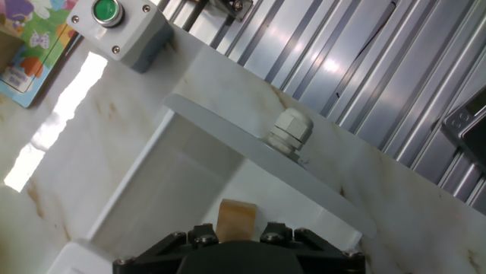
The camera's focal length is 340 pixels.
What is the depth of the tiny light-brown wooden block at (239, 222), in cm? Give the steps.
Actual span ≈ 2.9 cm
Edge pixels: (218, 219), (253, 225)
Apparent span = √((253 − 218)² + (225 − 219)²) = 36 px
Depth = focal length × actual span ÷ apparent span = 340 × 2.9 ÷ 36 = 27.4 cm
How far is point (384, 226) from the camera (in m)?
0.407
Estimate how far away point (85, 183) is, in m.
0.416
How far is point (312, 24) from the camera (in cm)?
41.8
